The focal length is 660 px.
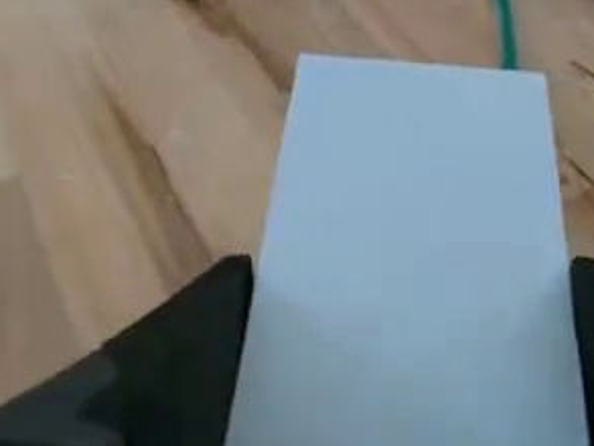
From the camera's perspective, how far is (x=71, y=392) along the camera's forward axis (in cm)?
6.6

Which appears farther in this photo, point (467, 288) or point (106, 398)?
point (467, 288)

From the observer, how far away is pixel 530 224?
0.315 feet

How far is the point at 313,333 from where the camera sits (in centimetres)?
8.9

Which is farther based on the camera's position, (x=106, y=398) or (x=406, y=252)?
(x=406, y=252)

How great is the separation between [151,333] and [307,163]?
0.037 meters

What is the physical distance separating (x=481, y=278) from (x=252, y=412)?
0.119 ft

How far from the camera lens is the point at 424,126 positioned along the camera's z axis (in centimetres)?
10.4

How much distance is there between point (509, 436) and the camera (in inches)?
3.25

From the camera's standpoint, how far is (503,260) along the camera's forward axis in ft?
0.307

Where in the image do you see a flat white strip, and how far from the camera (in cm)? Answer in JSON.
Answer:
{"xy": [408, 286], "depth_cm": 9.2}

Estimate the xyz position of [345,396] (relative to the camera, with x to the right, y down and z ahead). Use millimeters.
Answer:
(6, 22, 86)

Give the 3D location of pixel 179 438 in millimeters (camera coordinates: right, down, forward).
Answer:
(-12, 22, 71)

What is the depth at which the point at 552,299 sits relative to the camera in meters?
0.090

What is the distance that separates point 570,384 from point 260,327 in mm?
42

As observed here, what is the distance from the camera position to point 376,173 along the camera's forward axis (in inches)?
3.95

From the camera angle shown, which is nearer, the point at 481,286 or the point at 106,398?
the point at 106,398
